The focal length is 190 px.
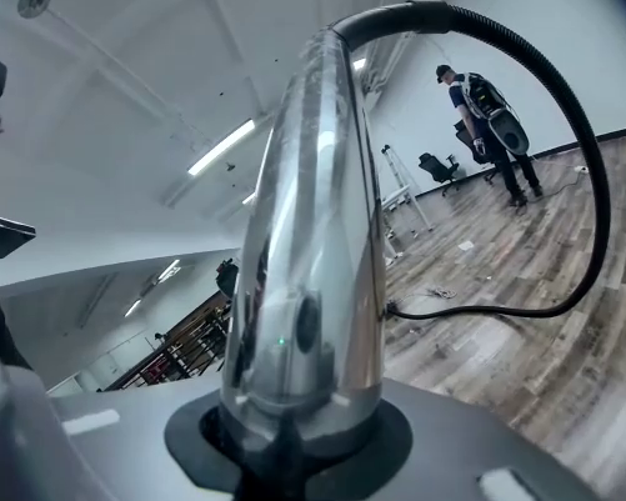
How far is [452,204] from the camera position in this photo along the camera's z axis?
10.169 ft

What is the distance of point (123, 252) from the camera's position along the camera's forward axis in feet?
6.012

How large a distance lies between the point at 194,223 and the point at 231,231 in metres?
1.120

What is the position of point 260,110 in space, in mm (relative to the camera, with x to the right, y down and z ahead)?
(-972, -2817, 3324)

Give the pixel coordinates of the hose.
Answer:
[434,6]

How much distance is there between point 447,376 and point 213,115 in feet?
13.980

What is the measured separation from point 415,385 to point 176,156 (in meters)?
4.421

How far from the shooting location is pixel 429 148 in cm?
403.7

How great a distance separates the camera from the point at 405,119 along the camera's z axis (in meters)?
4.060

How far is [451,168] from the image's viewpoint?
3.666 meters

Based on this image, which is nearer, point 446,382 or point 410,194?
point 446,382

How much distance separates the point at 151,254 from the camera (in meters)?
2.349

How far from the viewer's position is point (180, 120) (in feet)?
7.596

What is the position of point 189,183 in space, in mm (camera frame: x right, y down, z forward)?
(-2555, -1490, 3477)

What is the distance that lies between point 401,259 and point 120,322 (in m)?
7.795

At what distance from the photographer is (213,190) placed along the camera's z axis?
4.490m

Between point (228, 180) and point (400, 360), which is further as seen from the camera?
point (228, 180)

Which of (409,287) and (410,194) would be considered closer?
(409,287)
